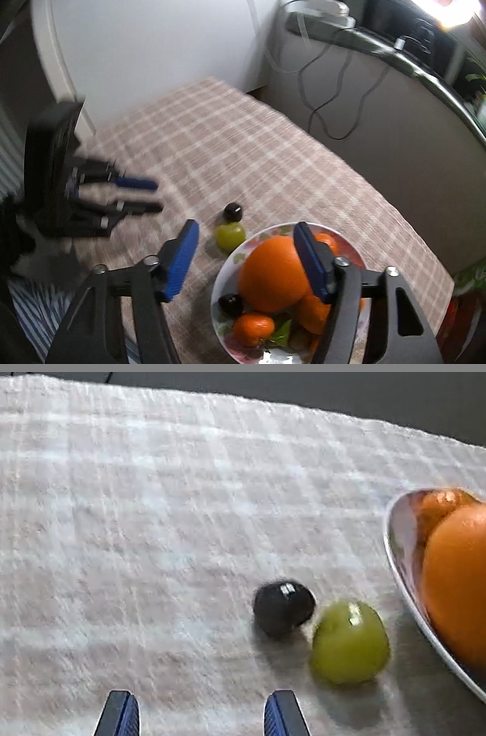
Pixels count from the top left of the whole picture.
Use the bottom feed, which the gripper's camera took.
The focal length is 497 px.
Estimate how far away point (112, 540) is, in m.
0.224
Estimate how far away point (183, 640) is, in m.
0.197
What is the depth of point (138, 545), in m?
0.226
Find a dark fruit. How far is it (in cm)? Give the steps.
Pixel: (283, 607)
Edges: (257, 631), (303, 584)
Size in pixels = √((303 - 257)² + (631 - 584)²) = 66 px
Actual size ≈ 2.8 cm
Distance = focal length · actual size / size in pixels = 497 · 2.8 / 66 = 21.1 cm
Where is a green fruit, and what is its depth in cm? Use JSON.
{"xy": [350, 641], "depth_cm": 18.8}
